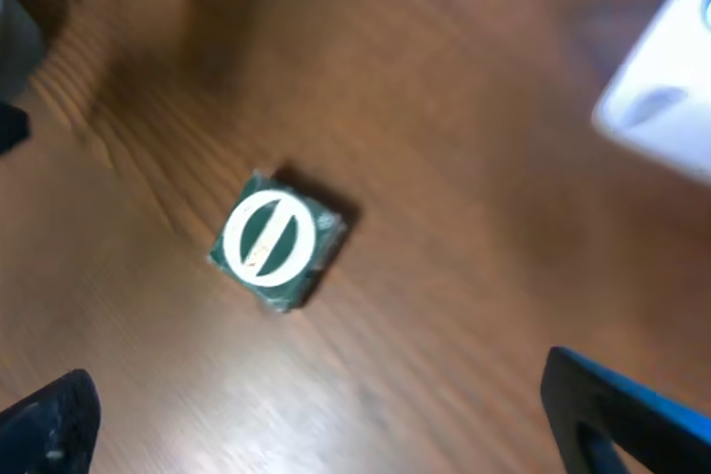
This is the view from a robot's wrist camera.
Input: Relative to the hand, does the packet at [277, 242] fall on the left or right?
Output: left
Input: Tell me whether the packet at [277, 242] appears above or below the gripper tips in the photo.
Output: above
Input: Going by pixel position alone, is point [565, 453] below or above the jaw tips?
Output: below
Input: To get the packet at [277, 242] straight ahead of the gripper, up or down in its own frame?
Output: down
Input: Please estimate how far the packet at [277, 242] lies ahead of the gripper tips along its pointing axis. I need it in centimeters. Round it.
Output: about 16 cm
